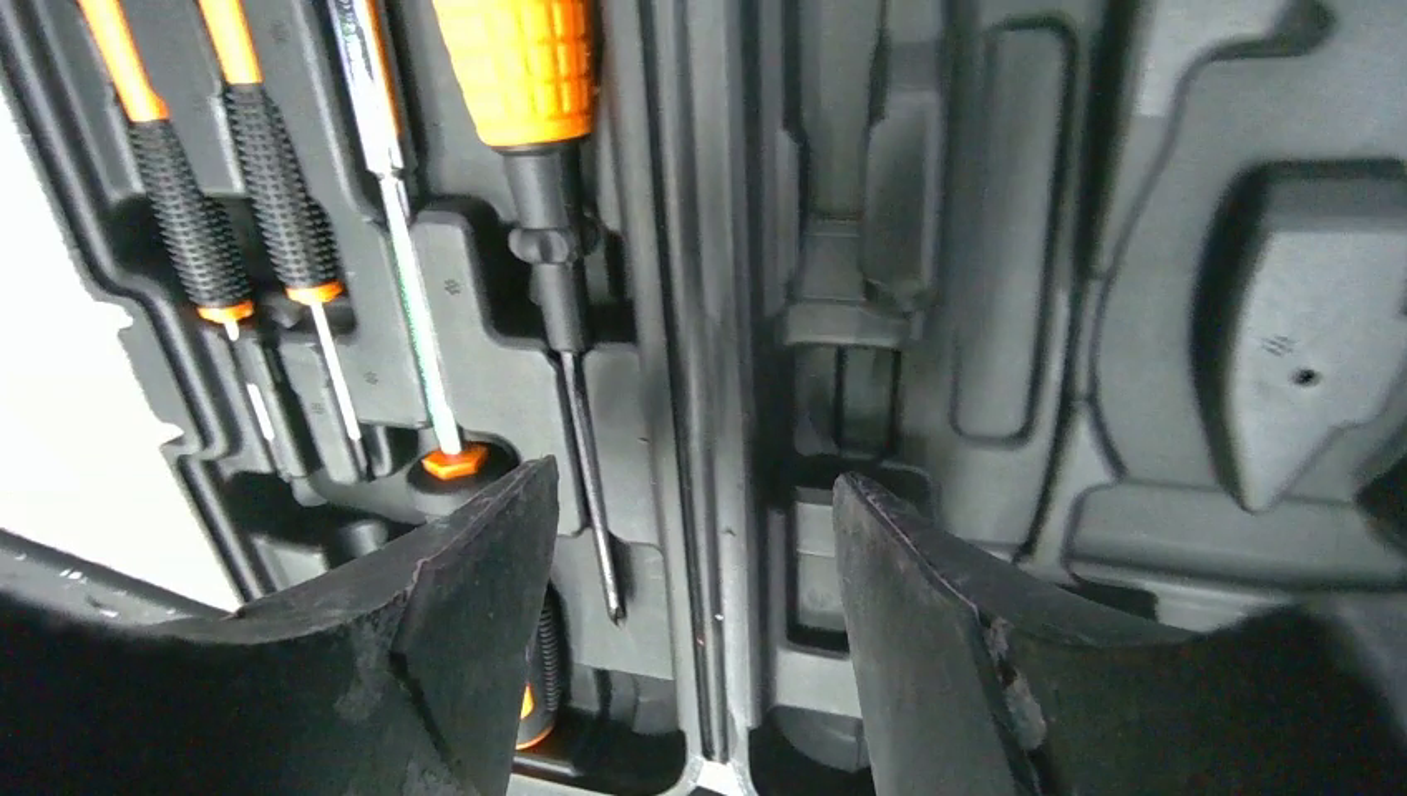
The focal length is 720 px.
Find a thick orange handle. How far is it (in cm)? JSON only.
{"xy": [515, 40], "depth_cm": 11.7}
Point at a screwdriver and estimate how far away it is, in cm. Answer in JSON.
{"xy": [296, 231], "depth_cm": 15.8}
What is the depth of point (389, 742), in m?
0.07
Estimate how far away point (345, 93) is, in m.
0.14
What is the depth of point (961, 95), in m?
0.12
